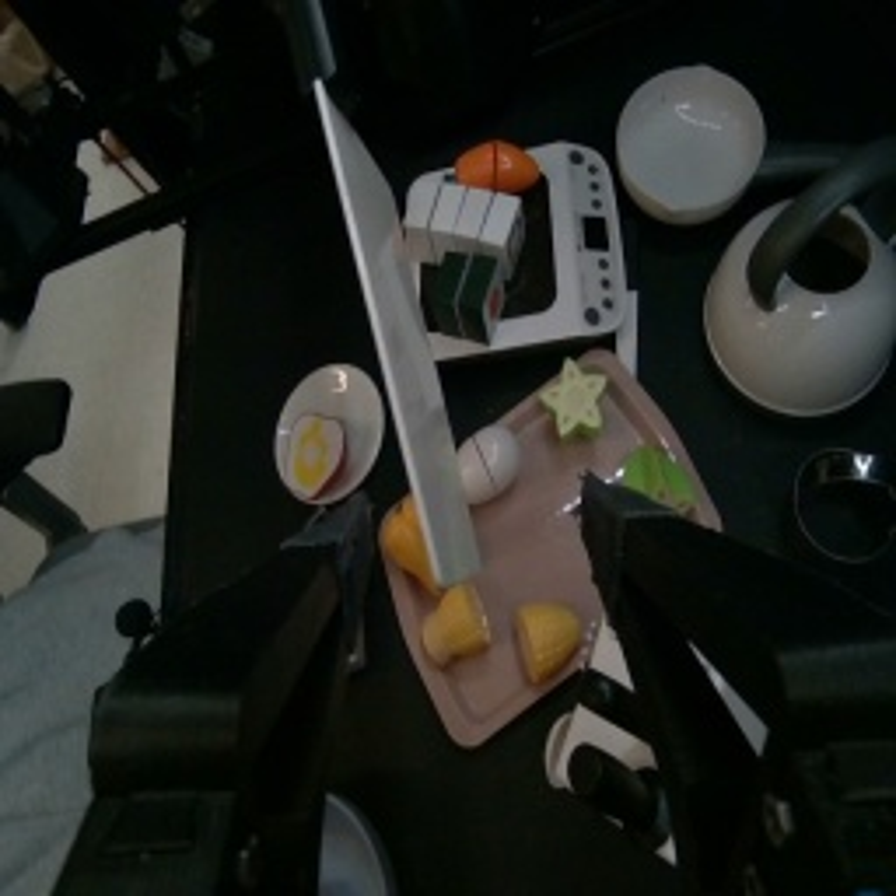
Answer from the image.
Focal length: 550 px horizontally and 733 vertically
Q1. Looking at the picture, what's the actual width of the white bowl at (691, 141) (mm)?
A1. About 113 mm

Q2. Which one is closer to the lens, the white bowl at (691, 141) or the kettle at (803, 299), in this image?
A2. The kettle

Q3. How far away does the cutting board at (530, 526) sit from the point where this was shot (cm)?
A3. About 40.7 cm

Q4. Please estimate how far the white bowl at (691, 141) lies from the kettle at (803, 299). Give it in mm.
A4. About 167 mm

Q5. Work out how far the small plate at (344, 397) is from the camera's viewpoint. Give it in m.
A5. About 0.479 m

